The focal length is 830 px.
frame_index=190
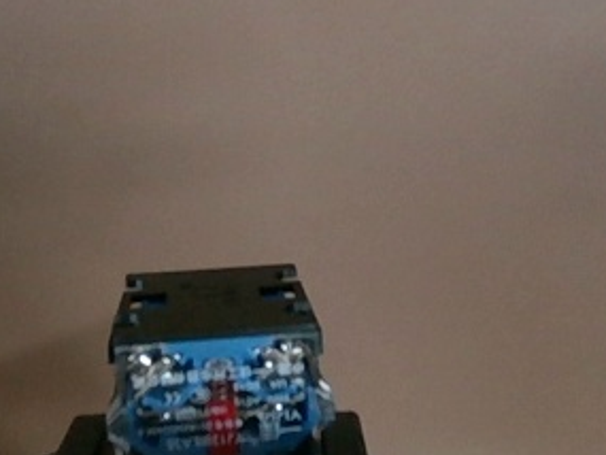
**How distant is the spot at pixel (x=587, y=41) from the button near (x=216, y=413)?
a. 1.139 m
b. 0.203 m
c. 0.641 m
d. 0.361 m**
d

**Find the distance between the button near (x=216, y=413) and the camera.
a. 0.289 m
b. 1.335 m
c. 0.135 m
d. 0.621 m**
c

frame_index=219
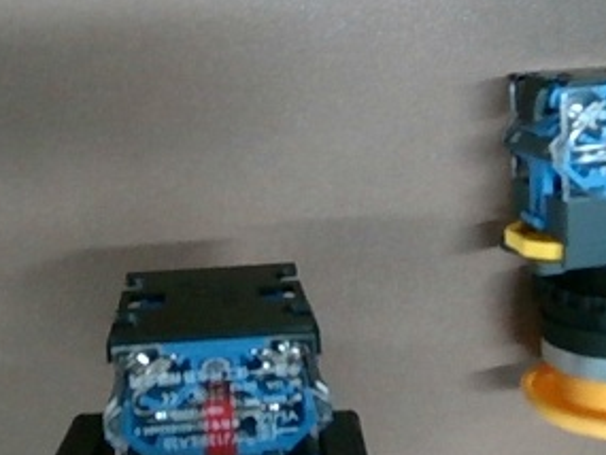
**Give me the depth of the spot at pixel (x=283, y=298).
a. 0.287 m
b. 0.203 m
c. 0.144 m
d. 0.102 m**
c

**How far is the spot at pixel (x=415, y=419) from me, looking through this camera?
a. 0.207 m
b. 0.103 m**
a

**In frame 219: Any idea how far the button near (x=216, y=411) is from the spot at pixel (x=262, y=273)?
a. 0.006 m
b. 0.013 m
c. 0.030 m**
c

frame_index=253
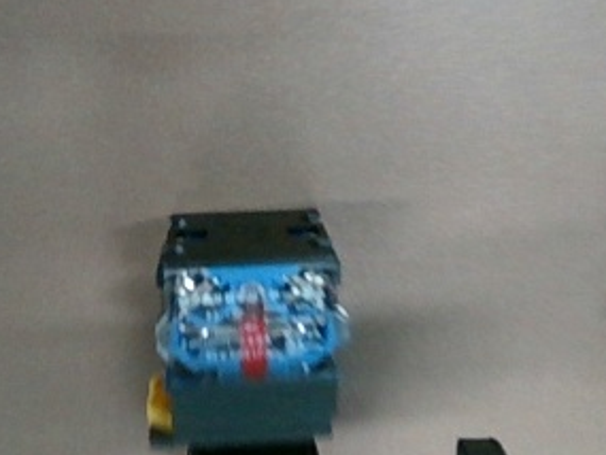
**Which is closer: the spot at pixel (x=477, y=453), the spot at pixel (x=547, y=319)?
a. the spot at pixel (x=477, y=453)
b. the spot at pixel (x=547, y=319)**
a

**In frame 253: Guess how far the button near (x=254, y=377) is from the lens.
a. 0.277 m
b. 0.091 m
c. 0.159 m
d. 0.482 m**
c

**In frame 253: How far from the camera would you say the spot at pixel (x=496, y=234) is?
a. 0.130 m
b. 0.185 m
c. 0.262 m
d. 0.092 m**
b

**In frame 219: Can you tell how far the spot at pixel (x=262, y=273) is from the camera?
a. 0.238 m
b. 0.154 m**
b

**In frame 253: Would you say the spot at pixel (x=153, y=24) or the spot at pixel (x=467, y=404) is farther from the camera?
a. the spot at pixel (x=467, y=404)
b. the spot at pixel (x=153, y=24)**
a

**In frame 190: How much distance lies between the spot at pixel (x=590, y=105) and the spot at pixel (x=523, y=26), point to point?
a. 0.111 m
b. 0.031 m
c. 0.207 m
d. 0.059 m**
d

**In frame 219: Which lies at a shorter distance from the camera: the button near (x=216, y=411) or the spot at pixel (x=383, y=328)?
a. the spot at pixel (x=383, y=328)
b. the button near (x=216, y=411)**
b

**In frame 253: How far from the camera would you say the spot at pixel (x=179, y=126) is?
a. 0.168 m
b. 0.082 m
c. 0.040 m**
a

